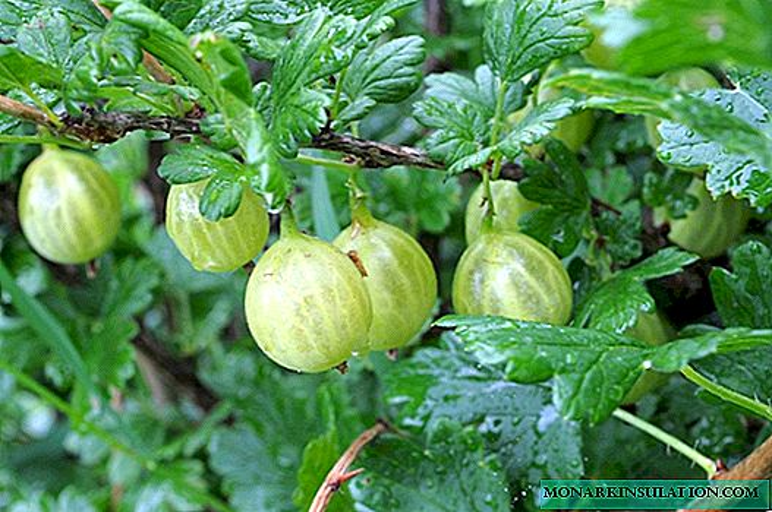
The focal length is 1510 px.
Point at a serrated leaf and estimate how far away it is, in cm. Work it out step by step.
Position in the image: (585, 357)
Edges: (438, 322), (769, 343)
Size in pixels = √((769 - 438)² + (343 - 322)²) = 332 px
True size ≈ 4.8 cm
Depth = focal length · true size / size in pixels = 1510 · 4.8 / 332 = 21.8 cm
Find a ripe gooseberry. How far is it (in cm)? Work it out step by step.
Position in the image: (306, 303)
Edges: (283, 221), (331, 367)
Size in pixels = √((331 - 283)² + (367 - 221)²) = 154 px
True size ≈ 2.5 cm
Depth = focal length · true size / size in pixels = 1510 · 2.5 / 154 = 24.5 cm
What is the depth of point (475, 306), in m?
0.267
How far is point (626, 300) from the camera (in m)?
0.258
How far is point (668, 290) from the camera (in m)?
0.305
